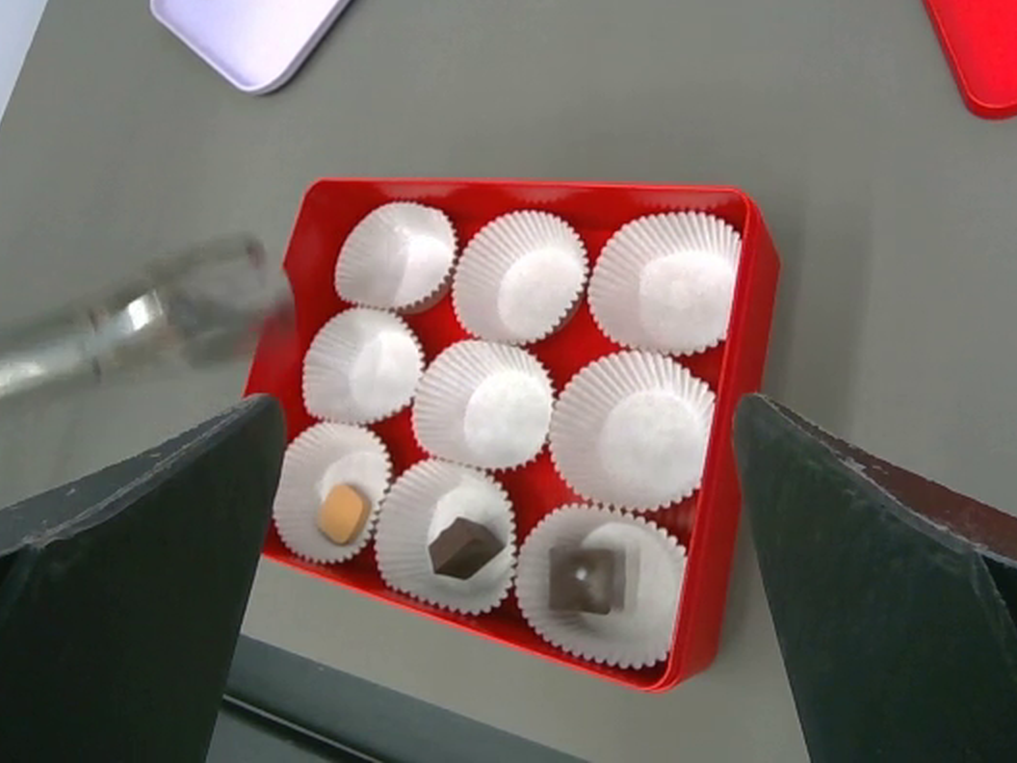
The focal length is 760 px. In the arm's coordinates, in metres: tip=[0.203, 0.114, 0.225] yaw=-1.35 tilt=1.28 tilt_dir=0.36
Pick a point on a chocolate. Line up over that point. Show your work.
Chocolate: pixel (463, 550)
Spot straight below the gripper: (696, 501)
Offset right in the picture ≈ -0.118 m
Offset up in the picture ≈ -0.013 m
Picture right, in the arm's axes = (cos(yaw), sin(yaw)) = (cos(-1.35), sin(-1.35)) = (0.219, -0.976)
Picture up, in the arm's axes = (-sin(yaw), cos(yaw)) = (0.976, 0.219)
Move = offset right × picture right + offset up × picture up = -0.118 × (0.219, -0.976) + (-0.013) × (0.976, 0.219) = (-0.039, 0.112) m
Target = tip + move = (0.203, 0.114) + (-0.039, 0.112) = (0.164, 0.226) m
Length of the move = √((-0.039)² + 0.112²) = 0.119 m
Lined up already (within 0.02 m)? 0.119 ≥ 0.02, so no
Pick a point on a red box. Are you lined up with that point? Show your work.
Red box: pixel (704, 521)
Spot straight below the gripper: (696, 501)
Offset right in the picture ≈ 0.002 m
Offset up in the picture ≈ -0.007 m
Picture right, in the arm's axes = (cos(yaw), sin(yaw)) = (cos(-1.35), sin(-1.35)) = (0.219, -0.976)
Picture up, in the arm's axes = (-sin(yaw), cos(yaw)) = (0.976, 0.219)
Move = offset right × picture right + offset up × picture up = 0.002 × (0.219, -0.976) + (-0.007) × (0.976, 0.219) = (-0.006, -0.003) m
Target = tip + move = (0.203, 0.114) + (-0.006, -0.003) = (0.197, 0.111) m
Length of the move = √((-0.006)² + (-0.003)²) = 0.007 m
Lined up (within 0.02 m)? 0.007 < 0.02, so yes
